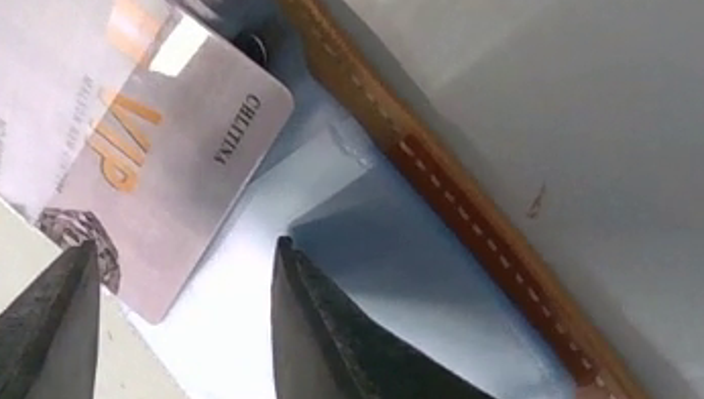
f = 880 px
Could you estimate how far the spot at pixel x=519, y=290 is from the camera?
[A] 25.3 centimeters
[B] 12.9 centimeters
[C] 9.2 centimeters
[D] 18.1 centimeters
B

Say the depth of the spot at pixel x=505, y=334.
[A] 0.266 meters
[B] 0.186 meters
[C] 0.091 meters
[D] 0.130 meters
D

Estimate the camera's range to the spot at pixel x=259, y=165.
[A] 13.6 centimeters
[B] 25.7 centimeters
A

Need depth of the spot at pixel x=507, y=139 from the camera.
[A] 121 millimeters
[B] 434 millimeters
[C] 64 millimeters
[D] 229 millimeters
A

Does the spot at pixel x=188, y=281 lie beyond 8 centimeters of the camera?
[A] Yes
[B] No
A

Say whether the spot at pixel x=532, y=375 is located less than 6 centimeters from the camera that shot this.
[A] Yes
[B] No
B

